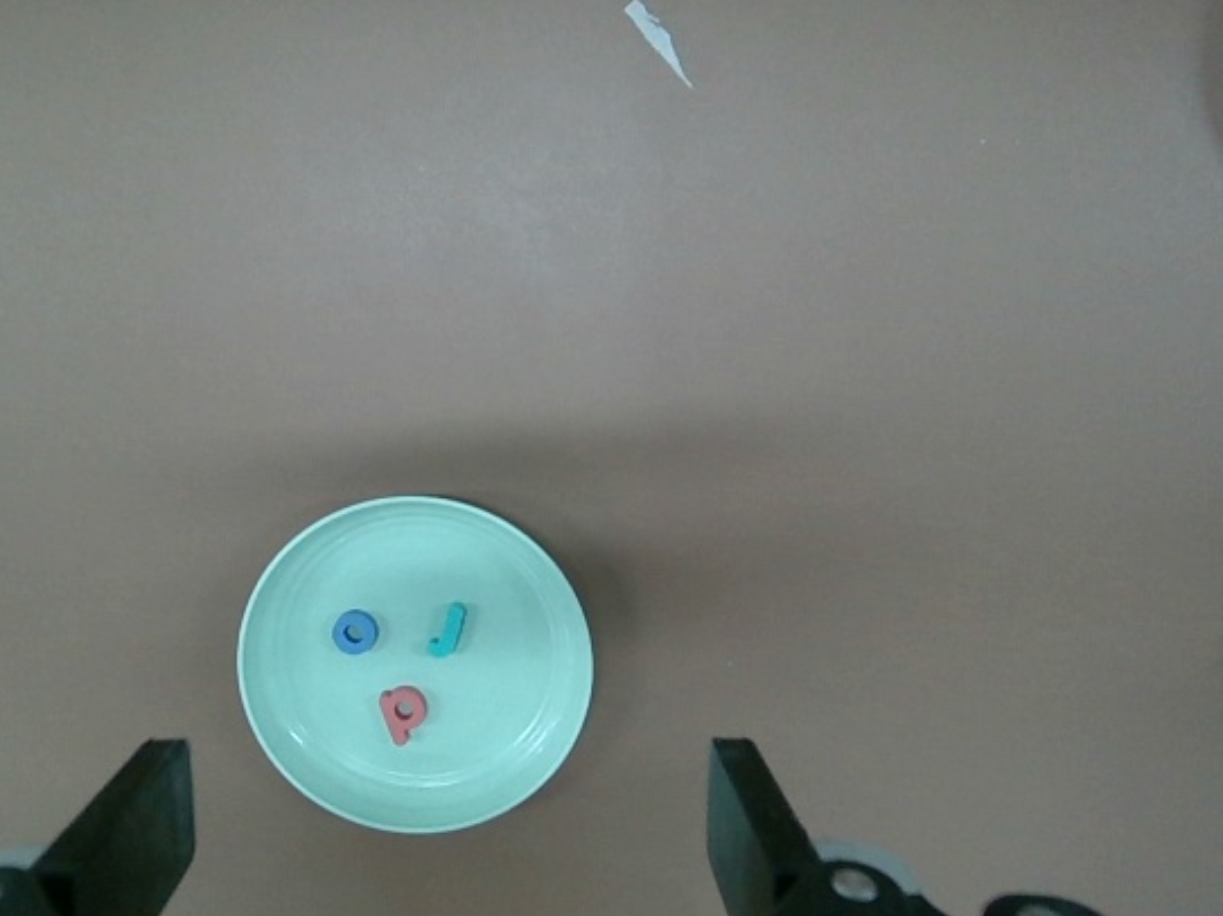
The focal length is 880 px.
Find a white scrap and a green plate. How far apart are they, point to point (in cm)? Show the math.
White scrap: pixel (648, 23), depth: about 46.0 cm
Green plate: pixel (398, 558), depth: about 49.7 cm
Difference in the image plane: about 31.9 cm
Depth difference = 49.7 - 46.0 = 3.7 cm
Distance = sqrt(difference in the image plane^2 + depth difference^2) = sqrt(31.9^2 + 3.7^2) = 32.1 cm
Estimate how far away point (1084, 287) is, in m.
0.474
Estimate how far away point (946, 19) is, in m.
0.456
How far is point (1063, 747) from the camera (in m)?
0.511
